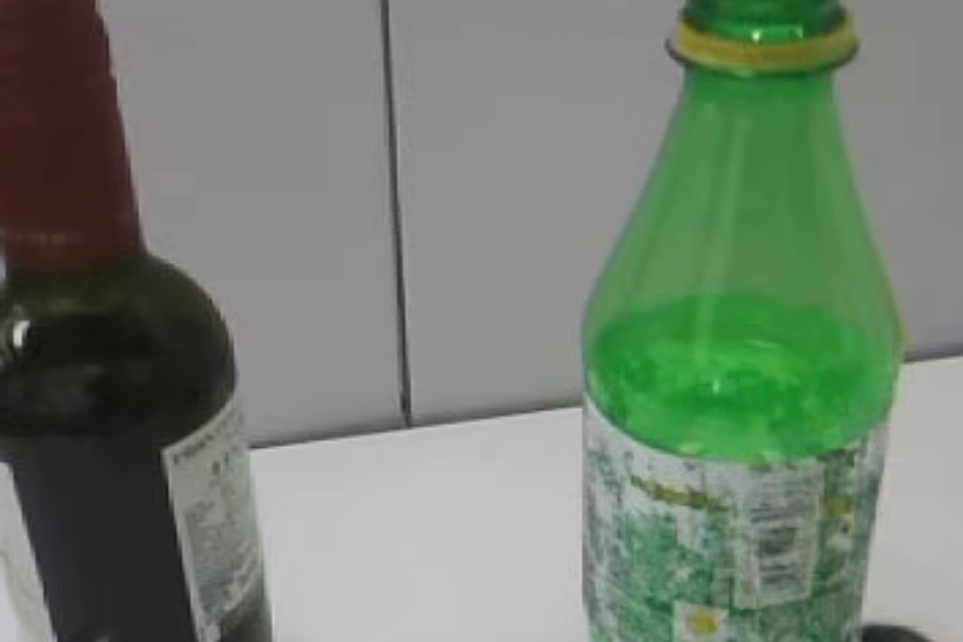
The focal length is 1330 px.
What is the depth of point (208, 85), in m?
0.429
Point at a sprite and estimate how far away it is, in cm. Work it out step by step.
Location: (738, 488)
Opposite edges: (582, 449), (882, 451)
Span in pixels = √((882 − 582)² + (451 − 449)²) = 300 px
True span ≈ 5.4 cm
Depth = focal length × true span ÷ span in pixels = 1330 × 5.4 ÷ 300 = 23.9 cm
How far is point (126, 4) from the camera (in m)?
0.411
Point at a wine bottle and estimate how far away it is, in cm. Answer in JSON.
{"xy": [102, 439], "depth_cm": 27.0}
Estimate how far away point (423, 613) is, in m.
0.411
